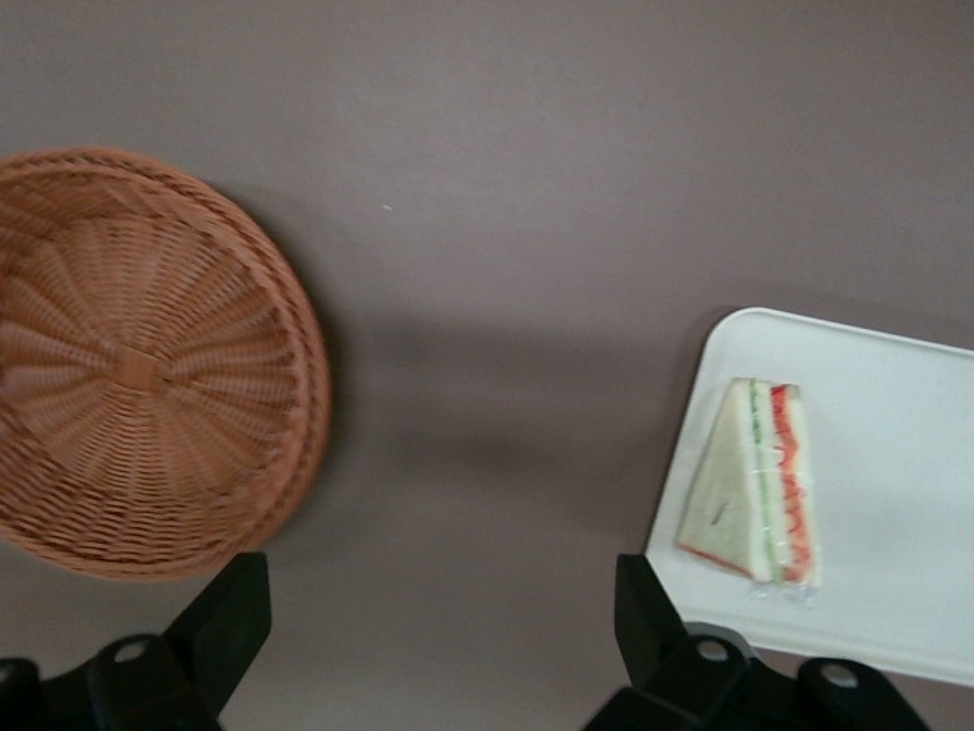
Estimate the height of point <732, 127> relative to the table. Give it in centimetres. Roughly 0.0 cm.
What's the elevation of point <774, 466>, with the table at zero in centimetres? Roughly 5.6 cm.
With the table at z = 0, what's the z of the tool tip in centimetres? Roughly 27.9 cm.
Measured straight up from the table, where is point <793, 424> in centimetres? Roughly 2.7 cm.
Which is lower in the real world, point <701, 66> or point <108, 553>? Point <701, 66>.
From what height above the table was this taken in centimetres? Roughly 42.7 cm.
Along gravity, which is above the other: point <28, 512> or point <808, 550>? Point <808, 550>.
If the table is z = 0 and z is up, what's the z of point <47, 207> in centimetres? Roughly 2.9 cm.
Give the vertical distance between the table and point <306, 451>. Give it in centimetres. Roughly 5.6 cm.
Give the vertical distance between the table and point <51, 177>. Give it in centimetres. Roughly 4.9 cm.
